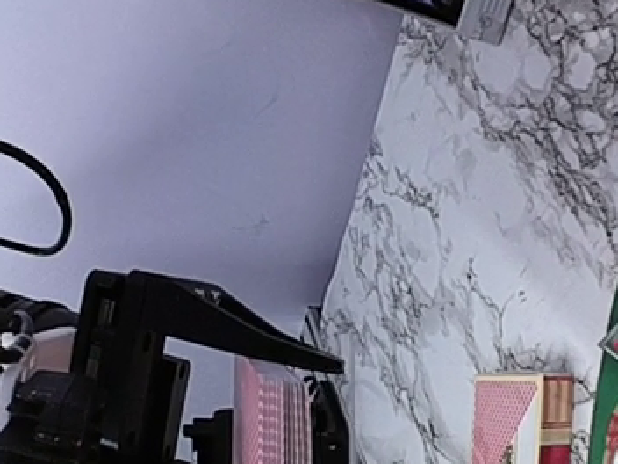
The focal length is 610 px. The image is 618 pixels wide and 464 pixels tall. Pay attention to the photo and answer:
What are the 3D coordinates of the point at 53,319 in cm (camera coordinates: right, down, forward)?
(-11.1, 3.7, 24.4)

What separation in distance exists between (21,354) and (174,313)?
0.197 ft

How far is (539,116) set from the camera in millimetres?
329

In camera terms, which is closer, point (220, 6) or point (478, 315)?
point (478, 315)

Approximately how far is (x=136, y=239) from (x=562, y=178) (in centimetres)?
48.3

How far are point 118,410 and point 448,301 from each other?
0.259 m

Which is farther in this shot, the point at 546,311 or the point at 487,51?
the point at 487,51

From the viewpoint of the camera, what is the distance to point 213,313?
0.730ft

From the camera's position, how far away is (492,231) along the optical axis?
0.366m

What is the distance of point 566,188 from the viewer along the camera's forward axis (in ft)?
0.986

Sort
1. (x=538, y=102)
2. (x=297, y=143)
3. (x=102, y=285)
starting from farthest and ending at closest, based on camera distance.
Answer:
1. (x=297, y=143)
2. (x=538, y=102)
3. (x=102, y=285)

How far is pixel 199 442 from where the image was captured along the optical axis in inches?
19.84

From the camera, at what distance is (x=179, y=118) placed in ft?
1.993

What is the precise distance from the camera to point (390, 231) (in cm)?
52.7

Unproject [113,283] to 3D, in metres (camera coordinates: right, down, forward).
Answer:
(-0.075, 0.020, 0.224)

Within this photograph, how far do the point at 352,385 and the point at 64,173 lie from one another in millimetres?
367

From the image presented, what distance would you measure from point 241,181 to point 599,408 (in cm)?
47.3

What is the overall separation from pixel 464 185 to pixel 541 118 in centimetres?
9.2

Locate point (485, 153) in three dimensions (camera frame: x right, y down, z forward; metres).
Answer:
(0.116, -0.052, 0.386)

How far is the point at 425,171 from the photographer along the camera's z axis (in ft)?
1.548

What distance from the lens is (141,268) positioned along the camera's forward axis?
0.672m

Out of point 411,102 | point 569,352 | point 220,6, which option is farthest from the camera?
point 220,6
